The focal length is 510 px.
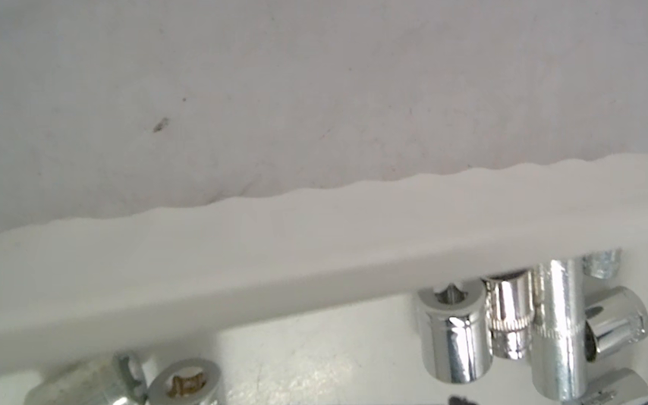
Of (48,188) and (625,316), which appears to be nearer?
(48,188)

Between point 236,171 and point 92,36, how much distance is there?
0.132 feet

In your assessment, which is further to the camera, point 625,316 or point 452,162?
point 625,316

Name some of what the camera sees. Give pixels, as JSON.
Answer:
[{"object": "storage box", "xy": [323, 246]}]

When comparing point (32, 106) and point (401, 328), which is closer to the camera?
point (32, 106)

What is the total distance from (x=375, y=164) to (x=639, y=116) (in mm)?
87

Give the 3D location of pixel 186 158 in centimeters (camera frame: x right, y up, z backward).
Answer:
(-3.0, 1.0, -11.8)

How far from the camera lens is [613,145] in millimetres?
150

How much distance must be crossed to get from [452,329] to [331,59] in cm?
7.5

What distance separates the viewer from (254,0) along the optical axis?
0.360 feet

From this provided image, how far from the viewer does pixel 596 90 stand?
14.2 cm

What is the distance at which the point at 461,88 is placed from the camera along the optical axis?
13.0 centimetres

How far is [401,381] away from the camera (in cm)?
15.5

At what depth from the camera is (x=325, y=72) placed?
119 millimetres

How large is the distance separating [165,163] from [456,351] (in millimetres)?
89

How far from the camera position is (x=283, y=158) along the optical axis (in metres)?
0.124

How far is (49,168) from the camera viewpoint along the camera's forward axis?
0.365 feet

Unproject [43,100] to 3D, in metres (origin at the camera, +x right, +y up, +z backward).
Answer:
(-0.056, 0.020, -0.106)
